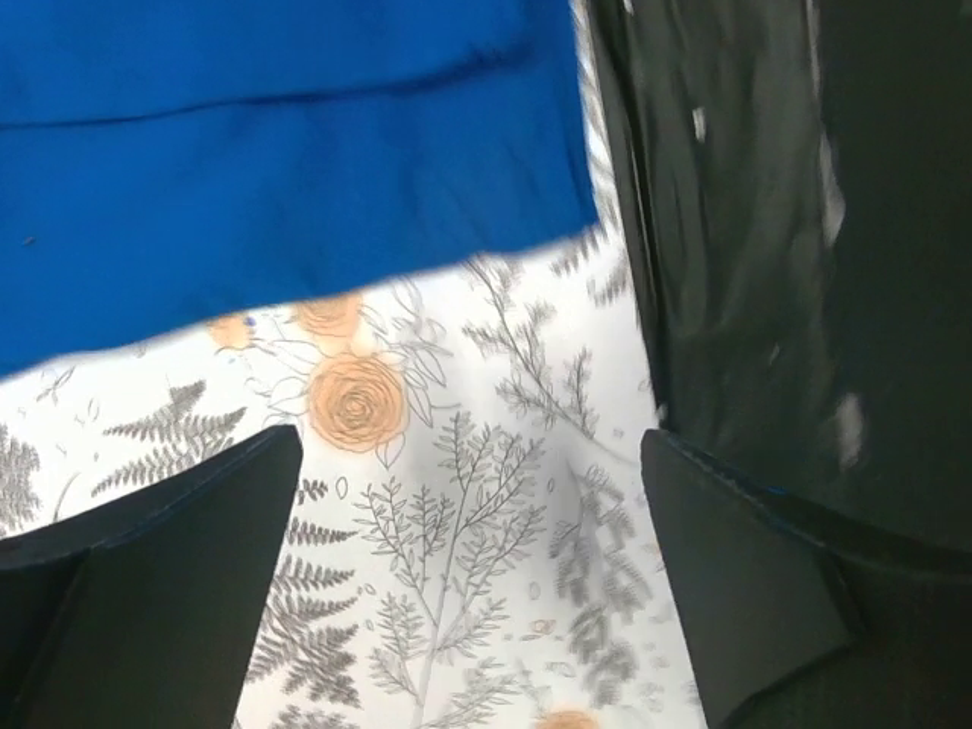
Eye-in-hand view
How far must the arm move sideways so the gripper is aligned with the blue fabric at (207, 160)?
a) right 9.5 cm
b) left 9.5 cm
b)
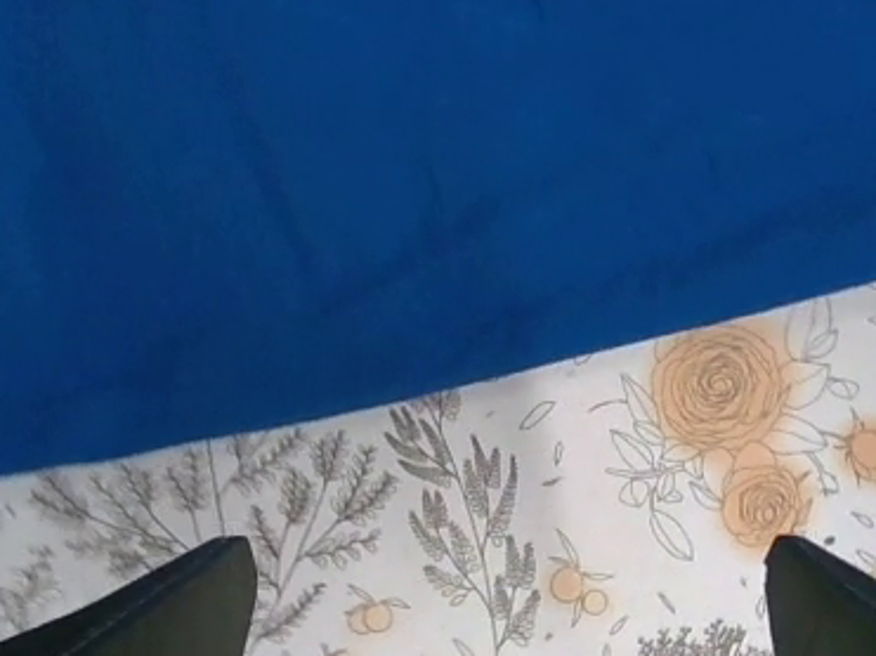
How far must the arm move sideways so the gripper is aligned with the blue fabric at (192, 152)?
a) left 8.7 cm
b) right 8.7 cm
a)
